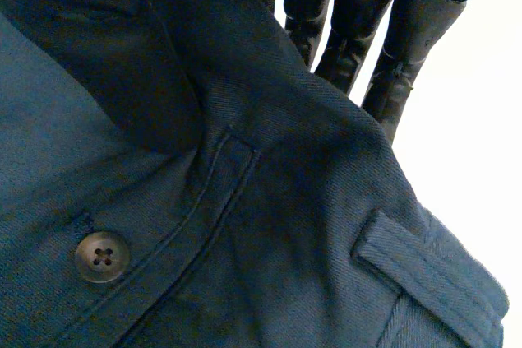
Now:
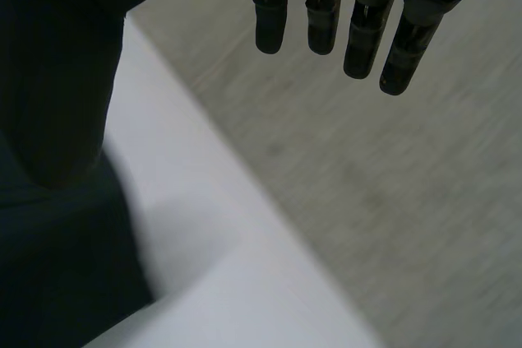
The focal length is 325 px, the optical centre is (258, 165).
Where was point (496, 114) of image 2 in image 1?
out of view
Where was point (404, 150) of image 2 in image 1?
out of view
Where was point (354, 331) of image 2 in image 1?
out of view
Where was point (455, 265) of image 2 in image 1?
out of view
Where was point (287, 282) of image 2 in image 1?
out of view
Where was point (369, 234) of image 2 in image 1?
out of view
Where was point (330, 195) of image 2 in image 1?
out of view
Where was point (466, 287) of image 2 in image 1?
out of view
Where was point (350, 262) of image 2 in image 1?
out of view
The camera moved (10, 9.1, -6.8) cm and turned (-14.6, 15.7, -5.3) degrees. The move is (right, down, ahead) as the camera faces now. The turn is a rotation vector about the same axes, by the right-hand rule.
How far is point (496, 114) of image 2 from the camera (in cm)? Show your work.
Same point in image 1: out of view, so can't triangulate
Depth ~ 49.5 cm
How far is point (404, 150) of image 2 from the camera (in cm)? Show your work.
Same point in image 1: out of view, so can't triangulate
Depth ~ 54.7 cm
